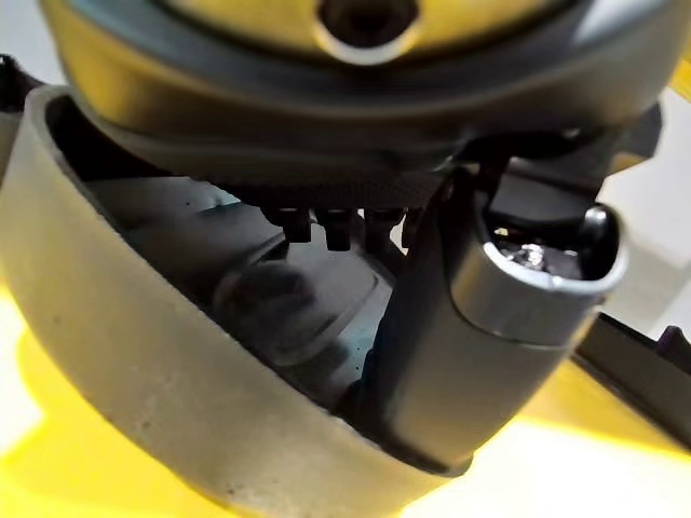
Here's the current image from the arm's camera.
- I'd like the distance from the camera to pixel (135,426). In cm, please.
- 8.5 centimetres
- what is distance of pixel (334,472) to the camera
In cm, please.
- 8.6 centimetres
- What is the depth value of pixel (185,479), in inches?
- 3.4 inches
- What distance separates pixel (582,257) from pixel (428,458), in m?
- 0.062 metres
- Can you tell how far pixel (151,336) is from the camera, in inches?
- 3.0 inches
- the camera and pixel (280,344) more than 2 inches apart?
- Yes
